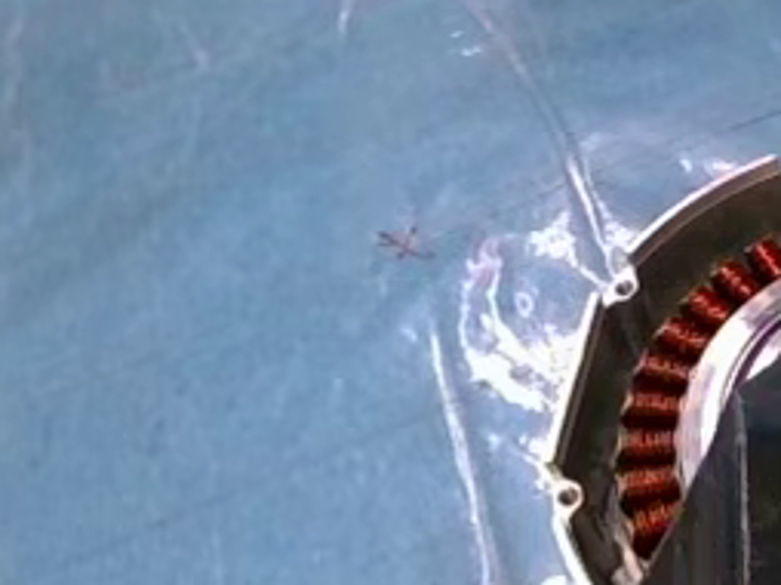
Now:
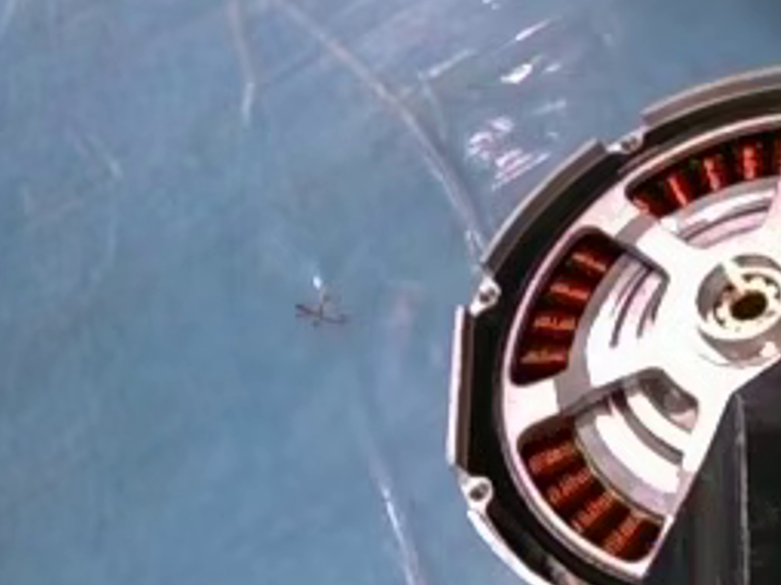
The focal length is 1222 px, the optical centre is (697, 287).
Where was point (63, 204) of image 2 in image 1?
[142, 87]
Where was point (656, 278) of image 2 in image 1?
moved
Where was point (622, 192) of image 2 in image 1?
moved
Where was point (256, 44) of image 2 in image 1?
out of view
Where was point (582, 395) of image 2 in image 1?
moved
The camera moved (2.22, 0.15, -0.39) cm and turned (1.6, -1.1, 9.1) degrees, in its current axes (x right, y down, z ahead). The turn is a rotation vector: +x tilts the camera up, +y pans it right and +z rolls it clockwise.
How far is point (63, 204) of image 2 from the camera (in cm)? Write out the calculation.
In image 1: (142, 87)
Lens distortion: small
Without the rotation = (142, 87) rotated by (-1.6, 1.1, -9.1) degrees = (150, 211)
Disparity in x = 150 - 63 = 87 px
Pixels from centre = 150 - 697 = -547 px
Depth = (focal length * move right - pixels from centre * move ahead) / disparity = (1222 * 2.22 - (-547) * (-0.39)) / 87 = (2712.84 - 213.33) / 87 = 2499.51 / 87 = 28.7 cm
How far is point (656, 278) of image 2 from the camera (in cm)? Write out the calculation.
In image 1: it moved, so can't triangulate
Depth ≈ 17.0 cm
